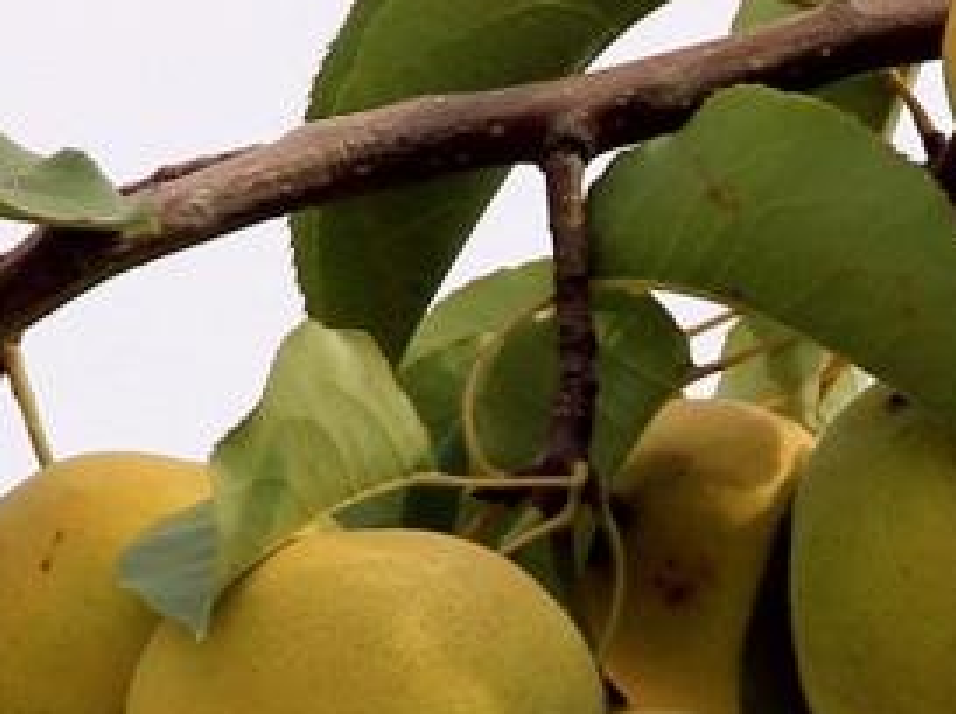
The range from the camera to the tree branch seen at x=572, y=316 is 95.6 cm.
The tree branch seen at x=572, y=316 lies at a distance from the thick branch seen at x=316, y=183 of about 4.7 cm.
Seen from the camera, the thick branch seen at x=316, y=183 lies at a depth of 96.0 cm.
